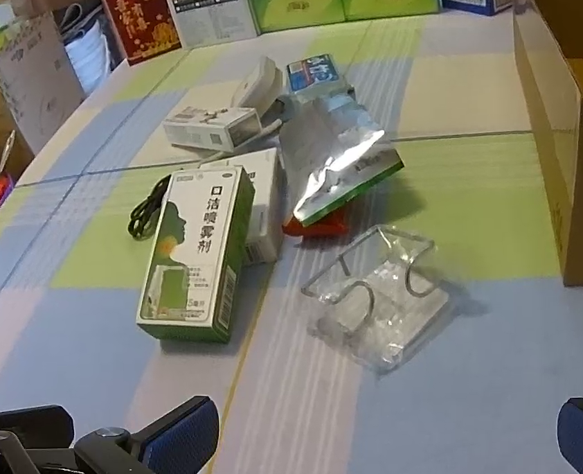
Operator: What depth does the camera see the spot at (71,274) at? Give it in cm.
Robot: I'd estimate 43.4 centimetres.
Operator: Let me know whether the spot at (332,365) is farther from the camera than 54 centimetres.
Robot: no
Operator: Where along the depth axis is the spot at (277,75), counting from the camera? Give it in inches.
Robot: The camera is 20.0 inches from the spot at (277,75).
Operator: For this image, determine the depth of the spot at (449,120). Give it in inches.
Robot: 17.6 inches, roughly.
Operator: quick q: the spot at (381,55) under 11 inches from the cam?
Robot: no
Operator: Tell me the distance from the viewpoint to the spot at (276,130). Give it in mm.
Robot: The depth is 508 millimetres.
